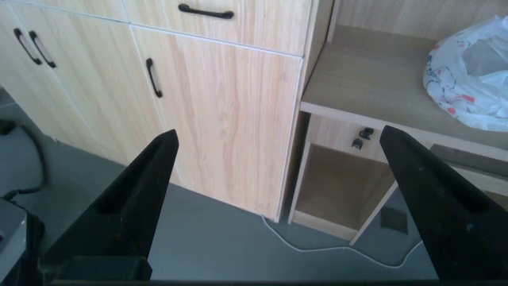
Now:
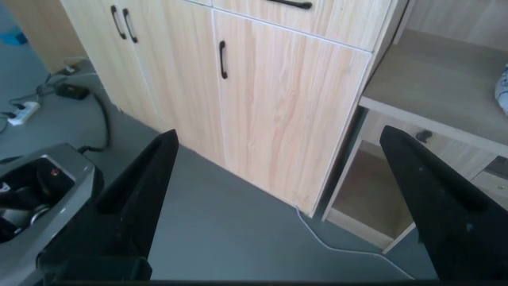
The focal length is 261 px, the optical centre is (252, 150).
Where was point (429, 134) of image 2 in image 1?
[371, 131]
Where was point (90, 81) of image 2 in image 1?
[12, 112]
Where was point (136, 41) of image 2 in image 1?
[55, 66]
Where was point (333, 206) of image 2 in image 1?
[296, 208]
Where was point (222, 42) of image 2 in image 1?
[149, 60]
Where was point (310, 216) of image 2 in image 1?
[276, 221]
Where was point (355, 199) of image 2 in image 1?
[317, 197]
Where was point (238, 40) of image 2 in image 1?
[165, 56]
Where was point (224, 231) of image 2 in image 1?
[189, 254]
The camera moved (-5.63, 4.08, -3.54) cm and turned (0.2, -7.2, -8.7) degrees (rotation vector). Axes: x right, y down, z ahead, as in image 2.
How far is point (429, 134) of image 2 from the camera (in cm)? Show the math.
In image 1: (371, 131)
Lens distortion: small
Without the rotation = (371, 131) rotated by (-0.2, 7.2, 8.7) degrees = (415, 153)
Parallax in y = 153 - 134 = 19 px
Pixels from centre = 153 - 150 = 3 px
Depth = (focal length · move down - pixels from centre · move ahead) / parallax = (261 · 4.08 - 3 · (-3.54)) / 19 = (1064.88 - (-10.62)) / 19 = 1075.5 / 19 = 56.6 cm
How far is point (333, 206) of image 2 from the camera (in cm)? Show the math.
In image 1: (296, 208)
Lens distortion: small
Without the rotation = (296, 208) rotated by (-0.2, 7.2, 8.7) degrees = (321, 219)
Parallax in y = 219 - 206 = 13 px
Pixels from centre = 219 - 150 = 69 px
Depth = (focal length · move down - pixels from centre · move ahead) / parallax = (261 · 4.08 - 69 · (-3.54)) / 13 = (1064.88 - (-244.26)) / 13 = 1309.14 / 13 = 100.7 cm
